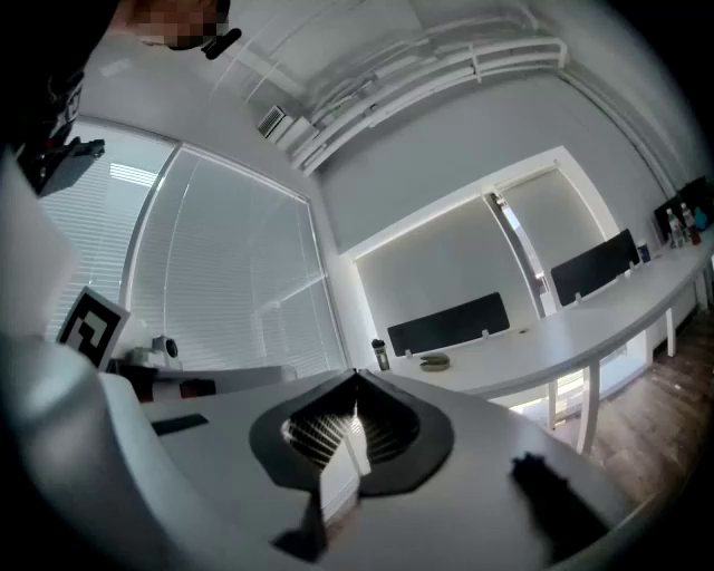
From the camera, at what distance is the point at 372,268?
158.7cm

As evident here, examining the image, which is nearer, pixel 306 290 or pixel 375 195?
pixel 306 290

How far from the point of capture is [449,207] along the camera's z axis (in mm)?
1239

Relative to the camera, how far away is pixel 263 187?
46.12 inches

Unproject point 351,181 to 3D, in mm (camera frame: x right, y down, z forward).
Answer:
(-71, -1122, 1679)

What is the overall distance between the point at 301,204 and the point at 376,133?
4.179 ft

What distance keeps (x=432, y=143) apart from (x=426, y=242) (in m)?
0.972

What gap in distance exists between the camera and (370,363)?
1345mm

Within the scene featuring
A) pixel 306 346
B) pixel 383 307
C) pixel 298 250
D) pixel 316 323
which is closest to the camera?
pixel 306 346

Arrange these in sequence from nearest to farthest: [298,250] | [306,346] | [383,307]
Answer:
[306,346], [298,250], [383,307]

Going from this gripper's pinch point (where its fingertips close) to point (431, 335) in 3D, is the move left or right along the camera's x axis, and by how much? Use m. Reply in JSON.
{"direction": "right", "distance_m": 0.502}

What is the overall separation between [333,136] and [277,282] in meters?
1.747

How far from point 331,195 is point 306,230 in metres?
0.696

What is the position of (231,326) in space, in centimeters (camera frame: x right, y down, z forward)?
(-60.9, 20.5, 68.4)

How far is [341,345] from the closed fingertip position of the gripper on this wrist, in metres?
1.162

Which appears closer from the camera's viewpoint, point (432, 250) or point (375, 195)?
point (432, 250)

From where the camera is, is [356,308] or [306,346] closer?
[306,346]

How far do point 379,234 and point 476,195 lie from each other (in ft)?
2.917

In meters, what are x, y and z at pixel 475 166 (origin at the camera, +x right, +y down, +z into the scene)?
(0.919, -0.916, 1.002)

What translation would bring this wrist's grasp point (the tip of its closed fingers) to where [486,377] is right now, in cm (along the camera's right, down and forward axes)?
(45.9, 27.9, 35.5)

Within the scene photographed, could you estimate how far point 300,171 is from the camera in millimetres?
1679

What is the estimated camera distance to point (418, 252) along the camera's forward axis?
135.8cm

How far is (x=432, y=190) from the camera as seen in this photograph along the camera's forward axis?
118.9 cm

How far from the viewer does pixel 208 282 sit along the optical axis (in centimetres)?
65.8

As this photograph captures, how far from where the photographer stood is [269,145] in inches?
54.97

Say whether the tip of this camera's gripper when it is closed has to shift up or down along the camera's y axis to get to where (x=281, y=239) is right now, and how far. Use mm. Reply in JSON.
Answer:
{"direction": "up", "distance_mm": 379}

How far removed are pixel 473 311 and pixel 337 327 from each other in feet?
3.083
